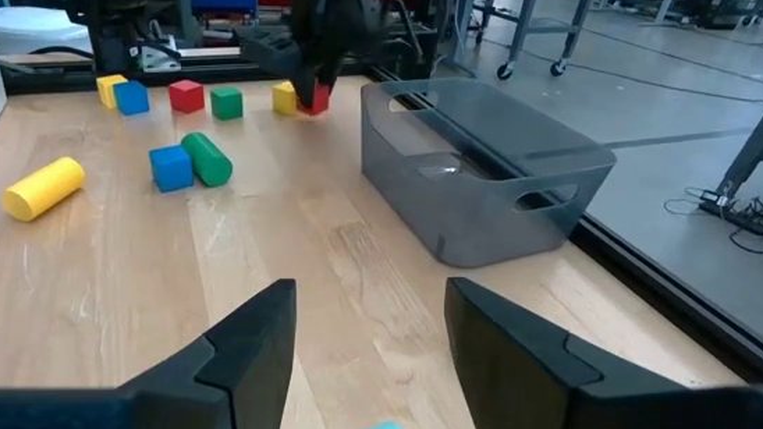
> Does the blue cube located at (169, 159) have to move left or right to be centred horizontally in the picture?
Right
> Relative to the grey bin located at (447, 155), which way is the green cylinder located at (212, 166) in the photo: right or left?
Left
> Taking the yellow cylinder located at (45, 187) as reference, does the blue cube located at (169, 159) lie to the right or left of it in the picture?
Right
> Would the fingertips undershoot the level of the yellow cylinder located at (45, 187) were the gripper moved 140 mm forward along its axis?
Yes
